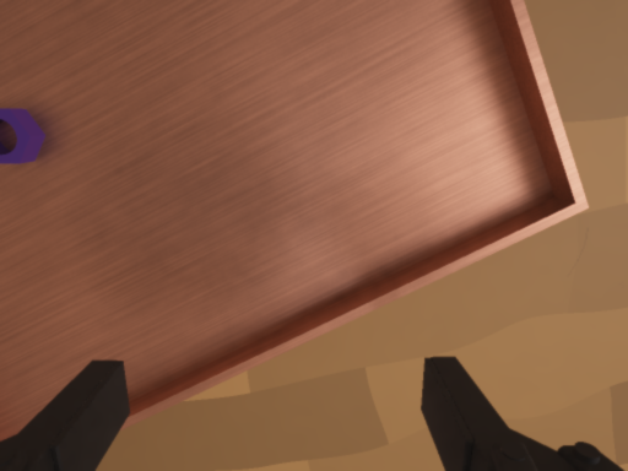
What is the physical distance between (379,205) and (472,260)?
43mm

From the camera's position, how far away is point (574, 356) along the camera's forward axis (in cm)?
20.4

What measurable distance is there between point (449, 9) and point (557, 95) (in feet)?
0.186

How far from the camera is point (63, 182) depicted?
0.166 meters

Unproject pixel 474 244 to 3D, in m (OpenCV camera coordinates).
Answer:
(0.066, 0.004, 0.174)

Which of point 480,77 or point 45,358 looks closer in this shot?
point 480,77

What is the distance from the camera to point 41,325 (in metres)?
0.182

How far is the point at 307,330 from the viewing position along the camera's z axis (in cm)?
17.5

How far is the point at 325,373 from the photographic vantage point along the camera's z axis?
0.199 m

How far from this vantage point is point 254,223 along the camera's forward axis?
0.175 meters

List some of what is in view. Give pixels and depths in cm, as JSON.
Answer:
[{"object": "tray", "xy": [254, 177], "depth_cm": 17.0}, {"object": "nut", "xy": [26, 136], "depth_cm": 15.1}]

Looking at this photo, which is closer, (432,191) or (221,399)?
(432,191)

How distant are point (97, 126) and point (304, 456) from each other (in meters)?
0.177

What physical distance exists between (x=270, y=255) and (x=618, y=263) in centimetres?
15.7

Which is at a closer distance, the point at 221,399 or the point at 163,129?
the point at 163,129

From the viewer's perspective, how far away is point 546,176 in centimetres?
17.6

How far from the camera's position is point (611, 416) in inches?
8.47

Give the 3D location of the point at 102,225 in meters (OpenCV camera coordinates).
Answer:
(-0.086, -0.004, 0.172)
